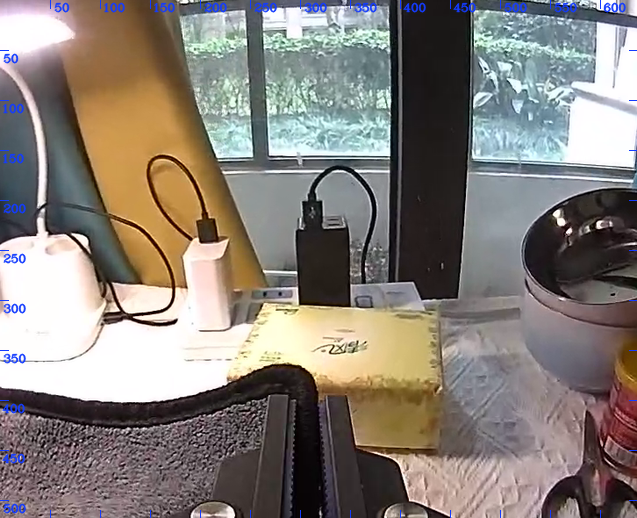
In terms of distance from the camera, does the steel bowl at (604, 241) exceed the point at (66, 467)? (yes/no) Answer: yes
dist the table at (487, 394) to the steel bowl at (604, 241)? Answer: ~135mm
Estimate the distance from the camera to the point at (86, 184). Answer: ~443mm
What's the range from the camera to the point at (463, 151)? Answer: ~515mm
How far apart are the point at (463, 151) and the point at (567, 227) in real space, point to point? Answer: ~180mm
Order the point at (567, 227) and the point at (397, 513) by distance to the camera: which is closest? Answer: the point at (397, 513)
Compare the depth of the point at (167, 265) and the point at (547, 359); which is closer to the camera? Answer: the point at (547, 359)
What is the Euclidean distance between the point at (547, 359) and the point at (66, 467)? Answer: ~313mm
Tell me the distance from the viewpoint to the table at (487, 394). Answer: ~345mm
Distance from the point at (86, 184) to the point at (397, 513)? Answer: ~437mm
